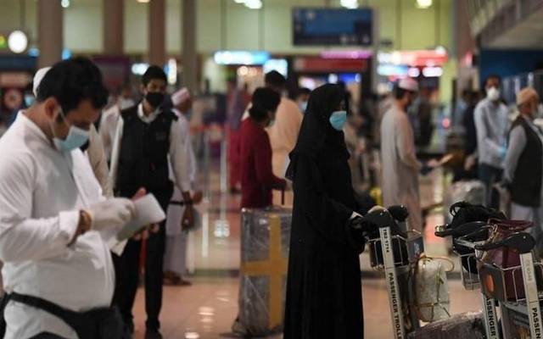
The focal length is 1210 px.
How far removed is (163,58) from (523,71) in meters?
13.2

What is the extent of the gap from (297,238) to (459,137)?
18.4 m

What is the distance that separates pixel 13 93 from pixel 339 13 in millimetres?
8288

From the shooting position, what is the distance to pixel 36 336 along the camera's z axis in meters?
3.89

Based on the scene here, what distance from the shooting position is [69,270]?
3.94 metres

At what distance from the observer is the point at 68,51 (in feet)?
142

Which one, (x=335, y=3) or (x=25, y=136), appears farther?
(x=335, y=3)

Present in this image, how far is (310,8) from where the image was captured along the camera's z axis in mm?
30906

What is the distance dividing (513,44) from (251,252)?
52.2 ft

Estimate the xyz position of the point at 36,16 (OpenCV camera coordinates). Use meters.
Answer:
(-8.88, -5.78, 45.69)

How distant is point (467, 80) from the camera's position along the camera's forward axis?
88.5 feet

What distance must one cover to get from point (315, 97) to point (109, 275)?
2437 millimetres

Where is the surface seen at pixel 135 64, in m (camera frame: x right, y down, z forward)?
(-4.79, -3.69, 42.59)

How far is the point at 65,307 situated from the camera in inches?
155

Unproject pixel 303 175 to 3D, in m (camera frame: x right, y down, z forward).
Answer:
(0.16, 0.03, 6.16)

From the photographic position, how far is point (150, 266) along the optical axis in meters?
8.11

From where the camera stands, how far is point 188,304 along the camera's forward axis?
32.0 feet

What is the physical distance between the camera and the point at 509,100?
736 inches

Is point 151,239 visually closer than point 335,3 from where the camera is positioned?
Yes

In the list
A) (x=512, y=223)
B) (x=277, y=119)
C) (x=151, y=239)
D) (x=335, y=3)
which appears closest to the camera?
(x=512, y=223)

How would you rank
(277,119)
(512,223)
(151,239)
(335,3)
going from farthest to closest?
(335,3) > (277,119) > (151,239) > (512,223)

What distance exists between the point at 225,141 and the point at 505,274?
21.4m
